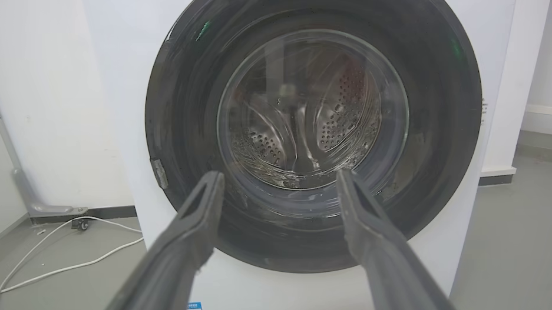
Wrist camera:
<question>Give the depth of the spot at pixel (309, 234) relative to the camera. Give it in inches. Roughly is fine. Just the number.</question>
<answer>20</answer>
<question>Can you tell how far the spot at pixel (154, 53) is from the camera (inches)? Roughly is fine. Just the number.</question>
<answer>16</answer>
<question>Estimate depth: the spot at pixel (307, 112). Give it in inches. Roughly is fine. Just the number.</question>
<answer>19</answer>
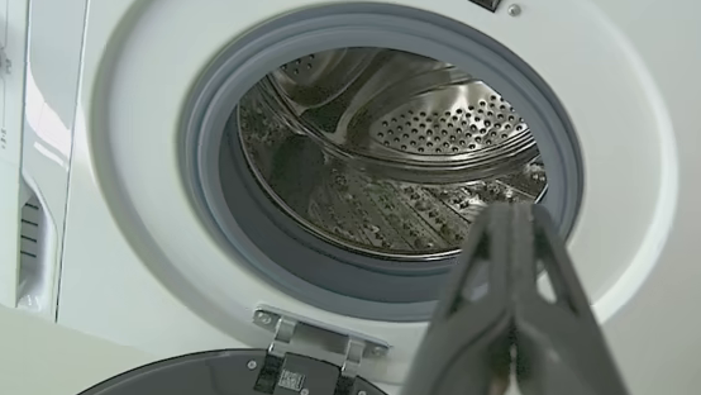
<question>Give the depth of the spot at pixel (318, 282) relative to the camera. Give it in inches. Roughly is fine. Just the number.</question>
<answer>26</answer>
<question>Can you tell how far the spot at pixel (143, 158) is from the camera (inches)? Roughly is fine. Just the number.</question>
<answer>22</answer>
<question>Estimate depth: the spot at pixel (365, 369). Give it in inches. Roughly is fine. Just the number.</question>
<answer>27</answer>
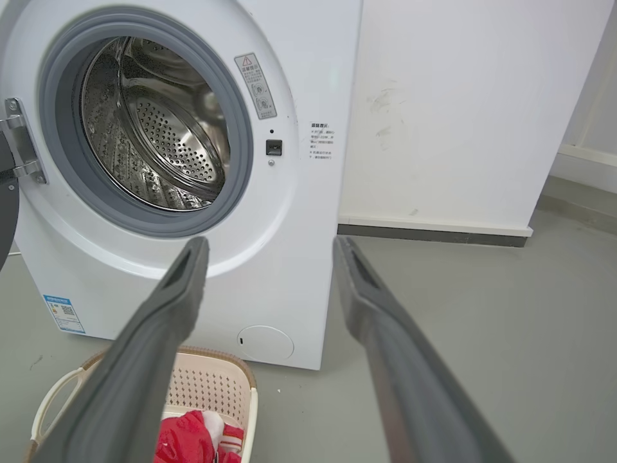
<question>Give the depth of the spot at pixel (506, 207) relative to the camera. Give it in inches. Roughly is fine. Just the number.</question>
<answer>43</answer>
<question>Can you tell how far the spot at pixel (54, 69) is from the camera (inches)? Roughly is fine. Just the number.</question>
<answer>16</answer>
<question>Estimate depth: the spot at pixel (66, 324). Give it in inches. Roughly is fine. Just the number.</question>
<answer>26</answer>
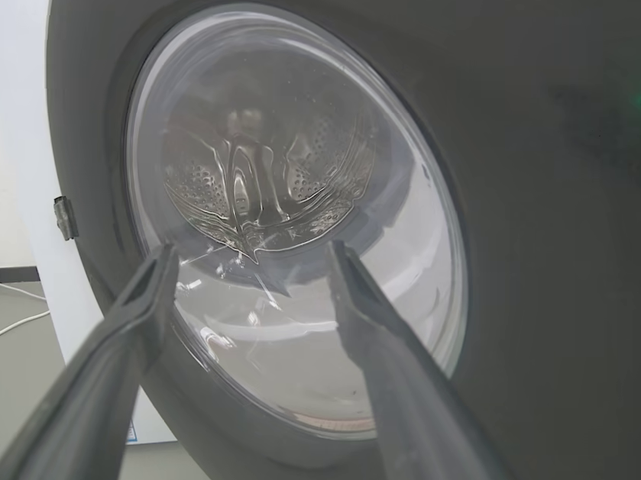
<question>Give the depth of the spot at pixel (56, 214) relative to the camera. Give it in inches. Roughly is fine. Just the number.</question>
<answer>14</answer>
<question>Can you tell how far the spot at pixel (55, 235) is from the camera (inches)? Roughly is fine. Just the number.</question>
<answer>15</answer>
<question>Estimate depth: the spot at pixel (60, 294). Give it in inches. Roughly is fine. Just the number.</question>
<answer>17</answer>
